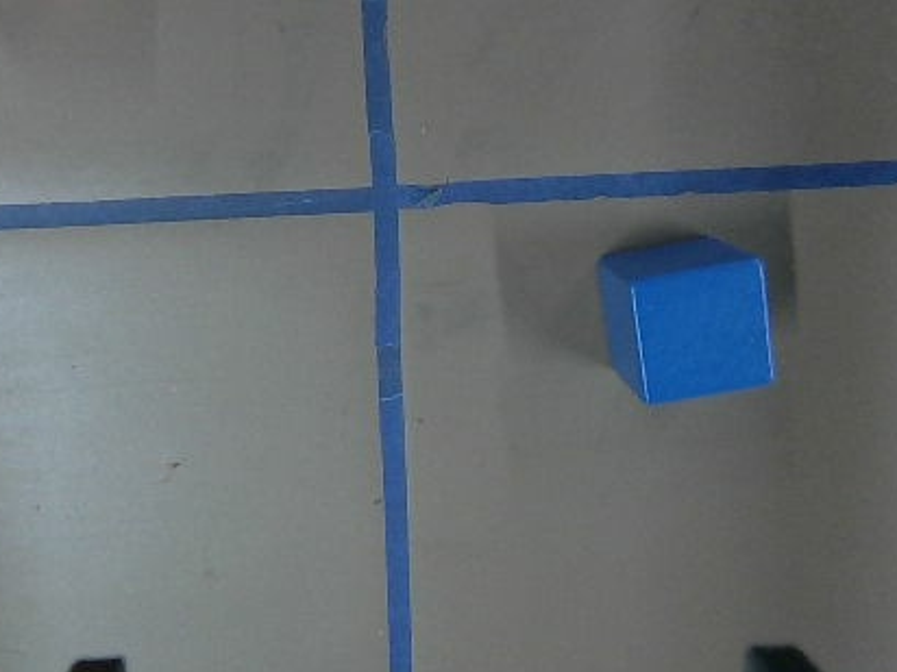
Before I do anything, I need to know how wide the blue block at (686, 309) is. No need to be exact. To grasp the blue block at (686, 309), the gripper must open about 6 cm.
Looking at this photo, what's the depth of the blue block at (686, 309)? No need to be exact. The range from the camera to the blue block at (686, 309) is 37 cm.
